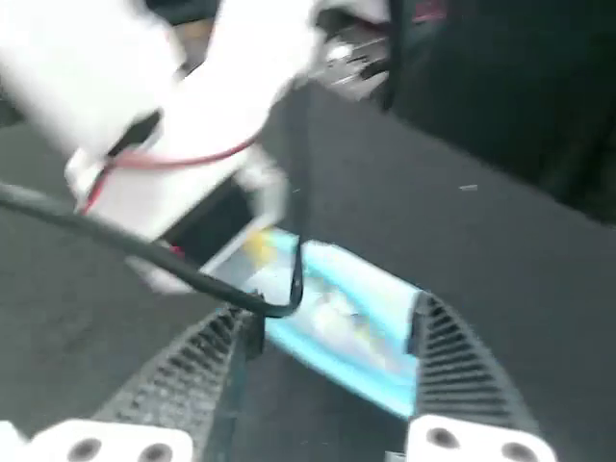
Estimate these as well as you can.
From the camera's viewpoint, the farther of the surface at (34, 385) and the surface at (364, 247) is the surface at (364, 247).
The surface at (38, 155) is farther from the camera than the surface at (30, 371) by 16.4 centimetres.
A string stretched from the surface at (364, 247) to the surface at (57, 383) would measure 25.9 centimetres.
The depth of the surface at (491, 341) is 33.0 centimetres.
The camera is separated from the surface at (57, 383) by 30.9 centimetres.
